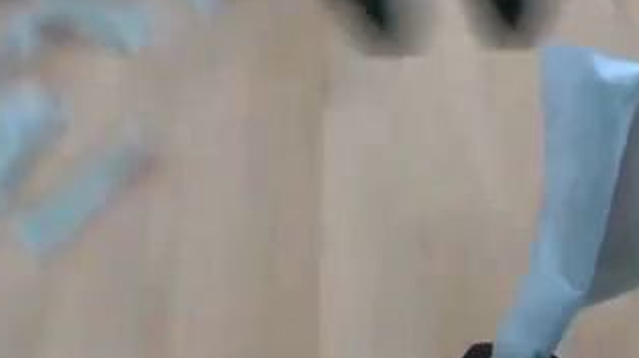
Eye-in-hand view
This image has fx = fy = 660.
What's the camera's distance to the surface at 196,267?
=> About 13.7 in.
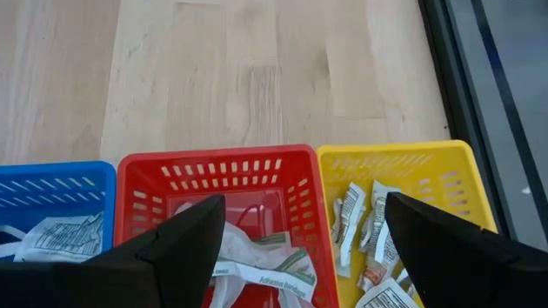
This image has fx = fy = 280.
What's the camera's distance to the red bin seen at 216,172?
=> About 7.2 in.
